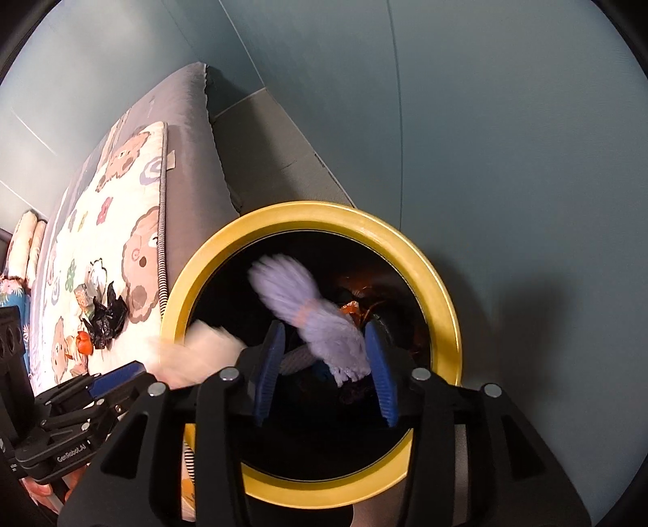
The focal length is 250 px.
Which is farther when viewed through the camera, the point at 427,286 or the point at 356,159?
the point at 356,159

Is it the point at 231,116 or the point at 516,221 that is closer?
the point at 516,221

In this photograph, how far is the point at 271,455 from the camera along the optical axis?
182 mm

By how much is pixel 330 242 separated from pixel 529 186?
0.596ft

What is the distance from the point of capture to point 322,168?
37.21 inches

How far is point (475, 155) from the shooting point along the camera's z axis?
0.170 metres

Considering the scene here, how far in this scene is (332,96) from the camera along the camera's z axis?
1.361 feet

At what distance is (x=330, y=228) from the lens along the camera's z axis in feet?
0.719

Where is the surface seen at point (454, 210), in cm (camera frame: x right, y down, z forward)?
(14.9, -6.0, 25.6)

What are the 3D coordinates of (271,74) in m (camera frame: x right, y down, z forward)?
(-0.242, -0.852, 0.873)

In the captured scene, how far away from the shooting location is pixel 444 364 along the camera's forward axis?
0.152 metres

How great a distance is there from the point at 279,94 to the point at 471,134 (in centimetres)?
117.7

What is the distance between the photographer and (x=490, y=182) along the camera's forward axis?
6.71 inches

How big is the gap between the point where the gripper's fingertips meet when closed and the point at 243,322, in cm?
19.1

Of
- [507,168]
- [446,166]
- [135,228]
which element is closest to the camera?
[507,168]

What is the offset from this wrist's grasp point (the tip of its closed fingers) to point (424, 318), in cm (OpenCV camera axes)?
(7.7, 0.8, 5.3)

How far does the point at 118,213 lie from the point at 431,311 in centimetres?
56.6

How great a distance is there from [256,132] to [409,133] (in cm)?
115.9

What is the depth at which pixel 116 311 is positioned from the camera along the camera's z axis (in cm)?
26.3

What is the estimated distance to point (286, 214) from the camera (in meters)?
0.226

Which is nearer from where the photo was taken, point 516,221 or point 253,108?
point 516,221

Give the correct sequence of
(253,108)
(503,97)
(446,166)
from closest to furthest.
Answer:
(503,97), (446,166), (253,108)

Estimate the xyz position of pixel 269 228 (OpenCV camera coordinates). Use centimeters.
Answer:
(-5.3, -3.3, 23.2)

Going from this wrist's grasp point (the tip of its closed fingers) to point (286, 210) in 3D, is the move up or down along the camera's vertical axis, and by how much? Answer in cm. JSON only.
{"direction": "up", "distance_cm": 8.5}

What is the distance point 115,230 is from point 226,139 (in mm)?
1086

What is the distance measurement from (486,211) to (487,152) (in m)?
0.063

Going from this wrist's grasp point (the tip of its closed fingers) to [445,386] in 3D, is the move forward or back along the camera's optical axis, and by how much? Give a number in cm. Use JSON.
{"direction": "back", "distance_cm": 6.0}
